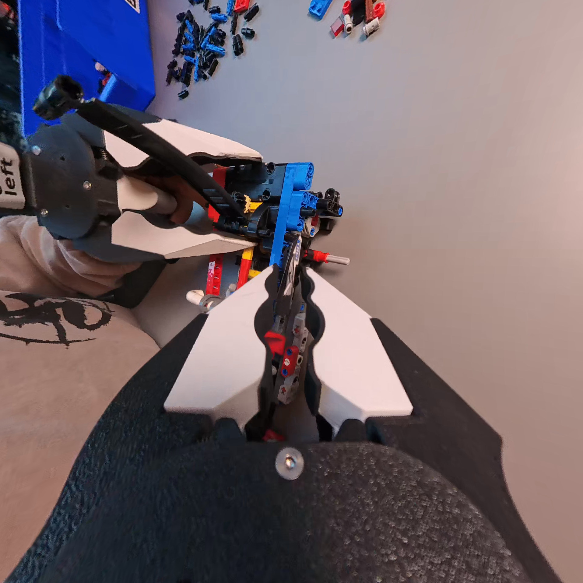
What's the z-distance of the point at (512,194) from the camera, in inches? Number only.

4.9

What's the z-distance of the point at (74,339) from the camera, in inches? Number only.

11.3

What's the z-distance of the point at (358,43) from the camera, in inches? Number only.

6.8

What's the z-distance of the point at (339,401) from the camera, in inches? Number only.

2.6

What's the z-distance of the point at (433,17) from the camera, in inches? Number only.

5.7

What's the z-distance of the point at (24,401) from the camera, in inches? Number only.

9.1

